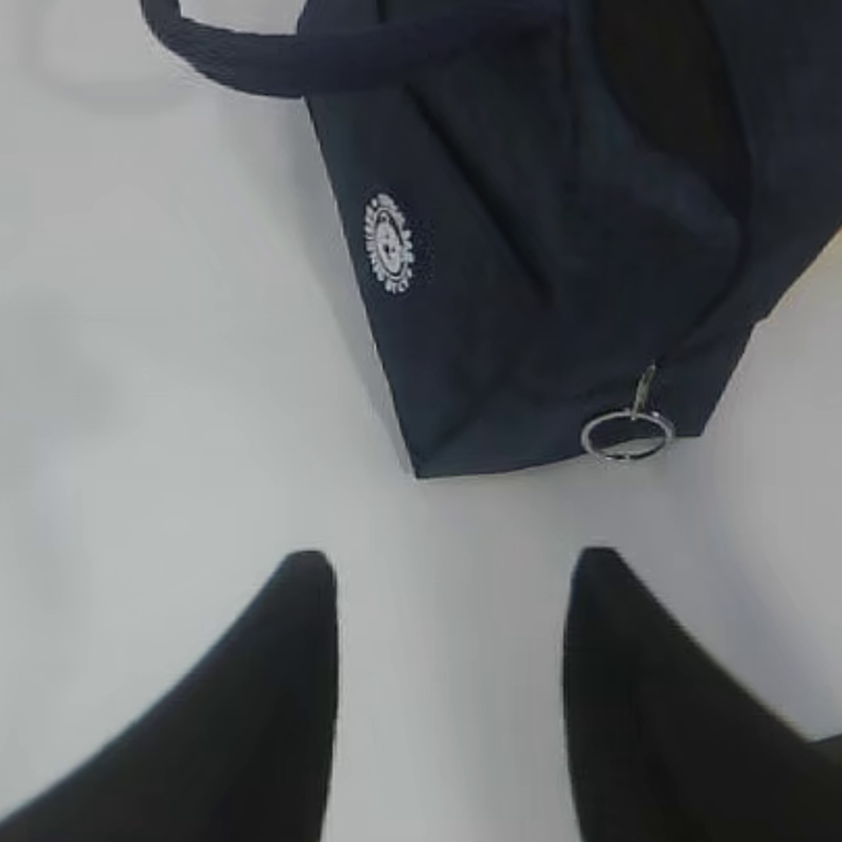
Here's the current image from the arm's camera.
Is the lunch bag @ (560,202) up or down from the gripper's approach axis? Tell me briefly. It's up.
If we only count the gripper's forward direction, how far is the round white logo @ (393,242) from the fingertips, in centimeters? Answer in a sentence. The fingertips would draw even with the round white logo @ (393,242) after a forward move of 21.1 cm.
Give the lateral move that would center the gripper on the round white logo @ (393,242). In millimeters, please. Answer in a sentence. The lateral offset of the round white logo @ (393,242) from the gripper fingertips is 17 mm to the left.
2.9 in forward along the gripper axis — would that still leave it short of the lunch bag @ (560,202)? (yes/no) yes
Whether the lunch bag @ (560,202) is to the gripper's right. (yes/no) yes
